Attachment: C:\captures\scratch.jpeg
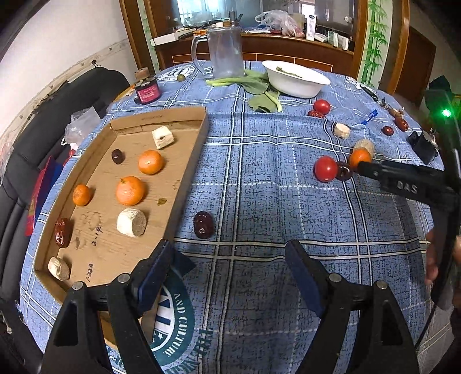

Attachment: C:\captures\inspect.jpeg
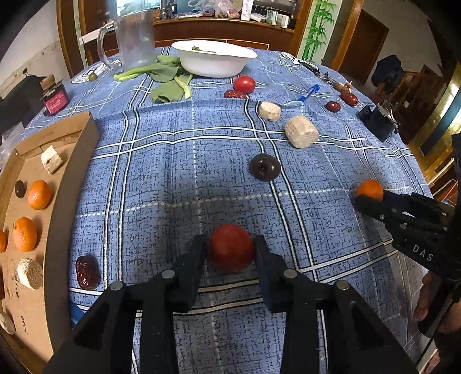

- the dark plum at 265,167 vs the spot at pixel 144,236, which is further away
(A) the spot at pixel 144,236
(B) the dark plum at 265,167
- (B) the dark plum at 265,167
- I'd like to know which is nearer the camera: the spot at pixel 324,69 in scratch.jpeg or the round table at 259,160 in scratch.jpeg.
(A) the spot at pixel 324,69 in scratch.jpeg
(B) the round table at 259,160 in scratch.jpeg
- (B) the round table at 259,160 in scratch.jpeg
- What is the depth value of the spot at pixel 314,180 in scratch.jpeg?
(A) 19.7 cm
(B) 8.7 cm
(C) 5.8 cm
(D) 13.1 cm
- (A) 19.7 cm
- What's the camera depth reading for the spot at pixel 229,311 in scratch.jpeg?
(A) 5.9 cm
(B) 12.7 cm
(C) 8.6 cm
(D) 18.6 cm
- (B) 12.7 cm
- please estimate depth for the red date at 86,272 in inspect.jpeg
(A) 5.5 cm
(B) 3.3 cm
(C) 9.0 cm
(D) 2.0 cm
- (C) 9.0 cm
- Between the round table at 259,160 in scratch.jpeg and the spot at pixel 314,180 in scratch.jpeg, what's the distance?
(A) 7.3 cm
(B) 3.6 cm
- (A) 7.3 cm
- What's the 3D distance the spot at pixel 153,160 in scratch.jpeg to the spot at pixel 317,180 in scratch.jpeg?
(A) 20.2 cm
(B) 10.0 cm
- (A) 20.2 cm
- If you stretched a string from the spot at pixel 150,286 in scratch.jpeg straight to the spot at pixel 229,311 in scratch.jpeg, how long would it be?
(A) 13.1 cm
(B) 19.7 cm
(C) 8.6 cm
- (C) 8.6 cm
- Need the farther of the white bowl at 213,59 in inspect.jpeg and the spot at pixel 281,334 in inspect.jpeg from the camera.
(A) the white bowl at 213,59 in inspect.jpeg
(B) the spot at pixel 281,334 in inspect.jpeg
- (A) the white bowl at 213,59 in inspect.jpeg
